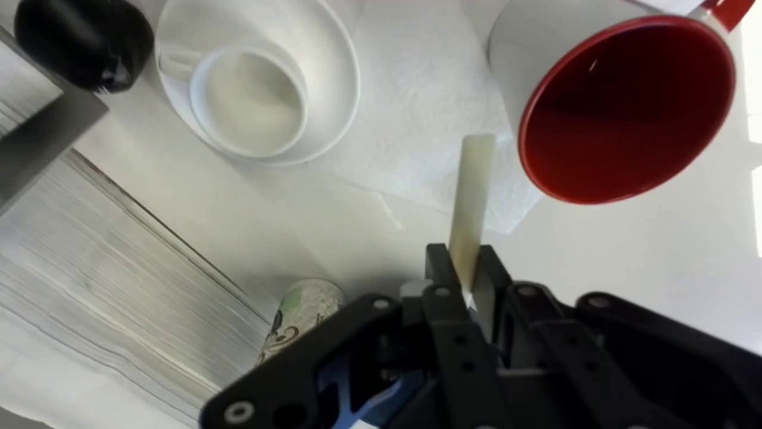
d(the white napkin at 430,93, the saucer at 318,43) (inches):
3.1
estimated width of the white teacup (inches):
2.5
